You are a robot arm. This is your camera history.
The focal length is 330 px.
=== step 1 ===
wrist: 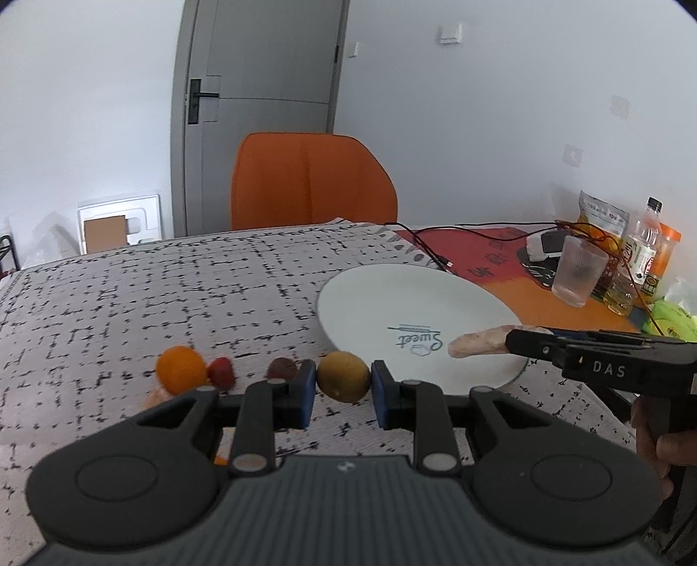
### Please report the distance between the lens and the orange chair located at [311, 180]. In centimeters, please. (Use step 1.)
82.8 cm.

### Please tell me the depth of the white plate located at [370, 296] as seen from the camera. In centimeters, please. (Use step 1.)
35.0 cm.

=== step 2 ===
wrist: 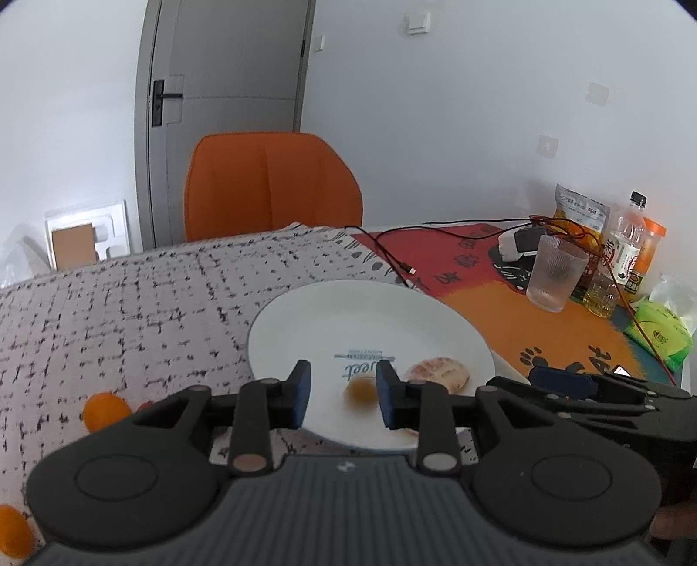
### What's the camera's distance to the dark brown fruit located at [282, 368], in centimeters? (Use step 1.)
23.8 cm.

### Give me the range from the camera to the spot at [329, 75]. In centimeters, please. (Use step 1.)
151.6 cm.

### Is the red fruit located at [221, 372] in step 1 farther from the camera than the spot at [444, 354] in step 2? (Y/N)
N.

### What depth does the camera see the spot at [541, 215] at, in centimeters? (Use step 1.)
77.5 cm.

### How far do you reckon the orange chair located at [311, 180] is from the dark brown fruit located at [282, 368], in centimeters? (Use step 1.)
68.8 cm.

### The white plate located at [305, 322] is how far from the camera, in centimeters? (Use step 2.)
30.5 cm.

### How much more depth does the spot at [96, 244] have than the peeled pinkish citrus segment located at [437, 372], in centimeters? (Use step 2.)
101.0 cm.

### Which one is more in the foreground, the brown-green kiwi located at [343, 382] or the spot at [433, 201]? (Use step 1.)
The brown-green kiwi located at [343, 382].

